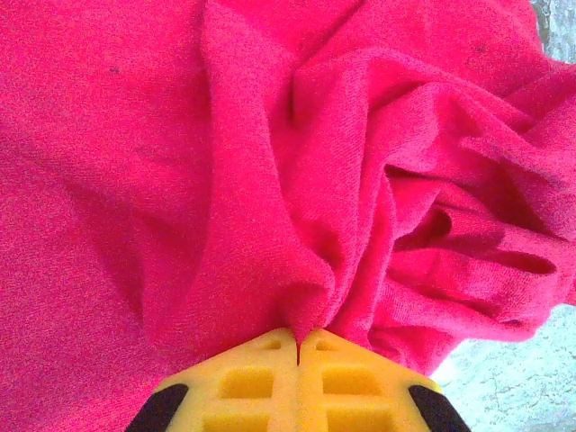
> Depth estimate for the point at x=523, y=109, please.
143 millimetres
> Would you say the point at x=100, y=274 sits under 60 millimetres away from the camera?
No
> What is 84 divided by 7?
12
> How far off is the point at x=135, y=180 from whoever took this picture?
101 millimetres
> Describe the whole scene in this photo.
A bright pinkish-red piece of cloth fills most of the view, lying flatter on the left and bunched into folds on the right. The yellow fingers of a gripper reach in from the bottom edge and touch the cloth. A pale, mottled surface shows at the right side.
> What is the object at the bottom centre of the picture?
It is a yellow gripper with two fingers that meet in the middle.
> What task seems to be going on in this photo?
Handling or grasping fabric
